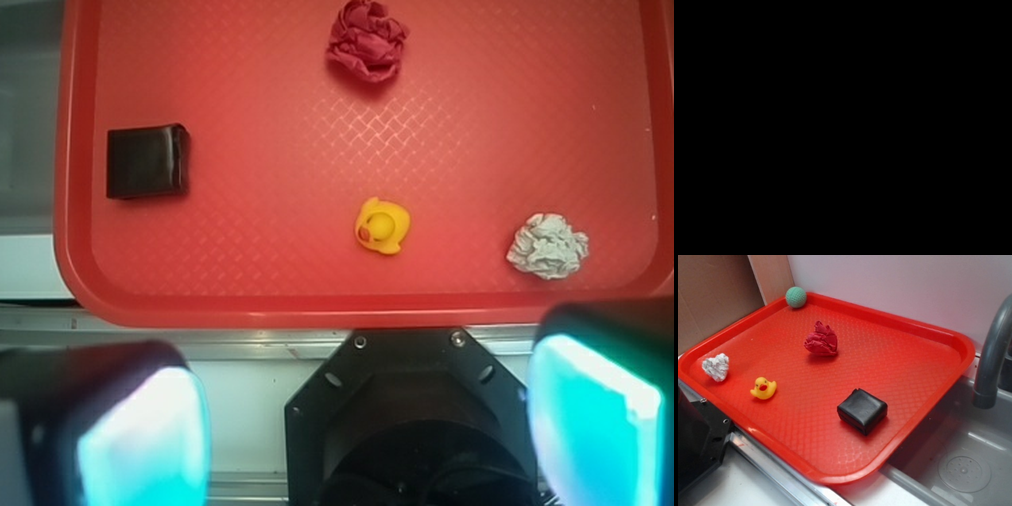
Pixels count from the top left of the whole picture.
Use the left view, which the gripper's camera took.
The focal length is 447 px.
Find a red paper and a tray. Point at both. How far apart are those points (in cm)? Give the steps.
Red paper: at (365, 41), depth ~ 27.9 cm
Tray: at (234, 285), depth ~ 28.6 cm
Offset in the image plane ~ 17.7 cm
Depth offset = 28.6 - 27.9 = 0.7 cm
Total distance = sqrt(offset in the image plane**2 + depth offset**2) = sqrt(17.7**2 + 0.7**2) = 17.7 cm
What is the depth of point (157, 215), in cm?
28.8
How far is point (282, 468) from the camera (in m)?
0.28
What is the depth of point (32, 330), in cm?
28.9
